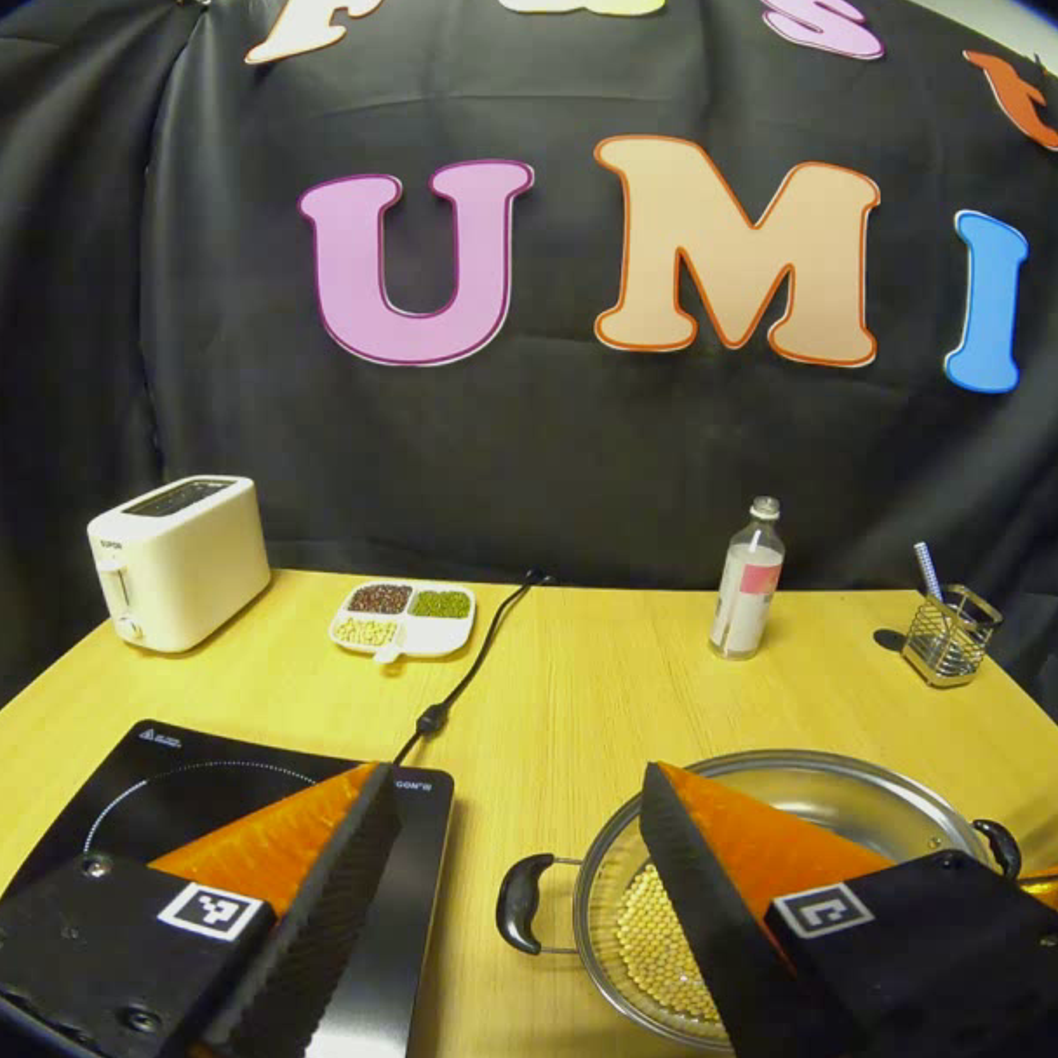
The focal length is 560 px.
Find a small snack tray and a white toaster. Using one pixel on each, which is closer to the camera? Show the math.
Small snack tray: at (383, 602), depth: about 59.8 cm
White toaster: at (181, 562), depth: about 50.3 cm
Comparison: 50.3 < 59.8
Answer: white toaster
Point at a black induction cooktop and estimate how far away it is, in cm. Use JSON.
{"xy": [181, 780], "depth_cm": 29.8}
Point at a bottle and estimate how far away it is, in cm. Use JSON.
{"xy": [754, 550], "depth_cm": 50.9}
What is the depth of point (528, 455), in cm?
67.6
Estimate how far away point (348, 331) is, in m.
0.640
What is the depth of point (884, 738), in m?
0.398
